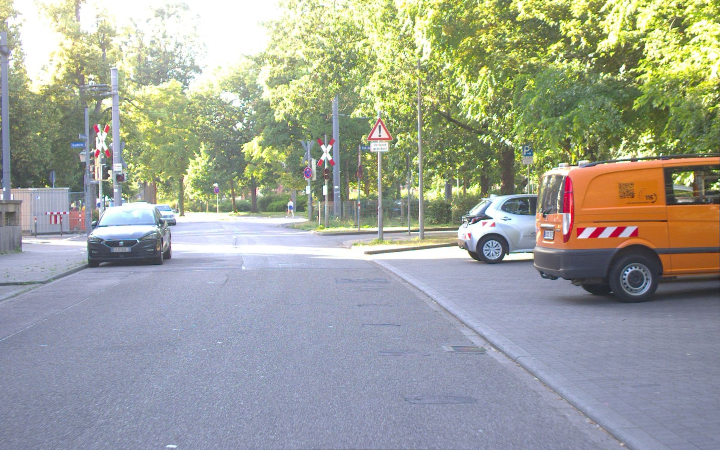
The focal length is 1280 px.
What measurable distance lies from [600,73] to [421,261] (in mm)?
6421

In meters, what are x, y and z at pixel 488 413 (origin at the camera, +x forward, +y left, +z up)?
(9.37, -0.95, -1.40)

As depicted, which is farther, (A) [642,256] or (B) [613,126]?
(B) [613,126]

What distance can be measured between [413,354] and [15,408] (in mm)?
4511

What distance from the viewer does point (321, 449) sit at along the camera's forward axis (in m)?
8.00

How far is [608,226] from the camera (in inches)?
684

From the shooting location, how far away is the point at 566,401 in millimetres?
10028

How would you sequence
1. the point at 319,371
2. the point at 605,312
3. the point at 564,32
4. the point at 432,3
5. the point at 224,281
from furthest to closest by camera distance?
the point at 432,3 → the point at 564,32 → the point at 224,281 → the point at 605,312 → the point at 319,371

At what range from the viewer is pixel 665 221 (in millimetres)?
17440

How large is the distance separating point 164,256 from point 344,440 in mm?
22988

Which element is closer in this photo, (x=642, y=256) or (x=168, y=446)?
(x=168, y=446)

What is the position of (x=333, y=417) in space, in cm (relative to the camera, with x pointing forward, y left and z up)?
(920, 17, -140)

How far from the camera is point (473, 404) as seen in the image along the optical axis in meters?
9.90

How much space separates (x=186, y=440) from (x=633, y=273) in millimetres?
10392

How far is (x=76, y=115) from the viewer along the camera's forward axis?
7999cm

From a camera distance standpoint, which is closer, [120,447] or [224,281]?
[120,447]

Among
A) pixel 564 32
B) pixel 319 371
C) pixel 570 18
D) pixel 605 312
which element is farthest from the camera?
pixel 564 32

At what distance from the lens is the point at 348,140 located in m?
69.2

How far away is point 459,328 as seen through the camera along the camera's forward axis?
1572 centimetres

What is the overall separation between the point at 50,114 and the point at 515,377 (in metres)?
67.4

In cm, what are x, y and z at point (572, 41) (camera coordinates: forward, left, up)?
(2886, -483, 399)

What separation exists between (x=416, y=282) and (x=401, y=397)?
1397cm

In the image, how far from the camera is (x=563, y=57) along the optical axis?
28358 mm
